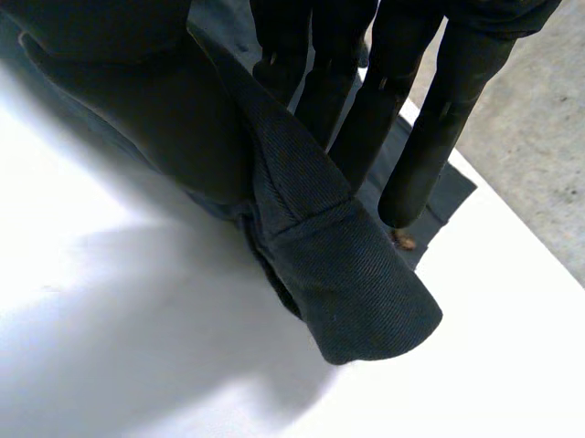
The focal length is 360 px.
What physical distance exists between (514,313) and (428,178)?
0.822 ft

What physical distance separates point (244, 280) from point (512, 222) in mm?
486

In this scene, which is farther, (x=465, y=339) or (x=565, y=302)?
(x=565, y=302)

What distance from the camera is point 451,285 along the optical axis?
27.7 centimetres

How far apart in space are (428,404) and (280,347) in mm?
90

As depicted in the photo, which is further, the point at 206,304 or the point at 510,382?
the point at 510,382

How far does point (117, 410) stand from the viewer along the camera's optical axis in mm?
113

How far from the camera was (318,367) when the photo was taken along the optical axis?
0.161 m

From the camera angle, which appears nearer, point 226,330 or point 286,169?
point 286,169

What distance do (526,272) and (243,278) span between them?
37.8 cm

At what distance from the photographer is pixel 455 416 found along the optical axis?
189 millimetres

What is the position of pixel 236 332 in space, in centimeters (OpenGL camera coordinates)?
(-2.2, -4.8, -14.9)

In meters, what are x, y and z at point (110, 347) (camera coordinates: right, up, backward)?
(-0.061, -0.045, -0.122)

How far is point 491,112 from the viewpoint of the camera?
0.576 metres

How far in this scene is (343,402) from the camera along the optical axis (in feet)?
0.513

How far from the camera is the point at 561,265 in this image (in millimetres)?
523

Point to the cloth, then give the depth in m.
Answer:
(347,273), 0.090 m

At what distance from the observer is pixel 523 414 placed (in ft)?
0.733
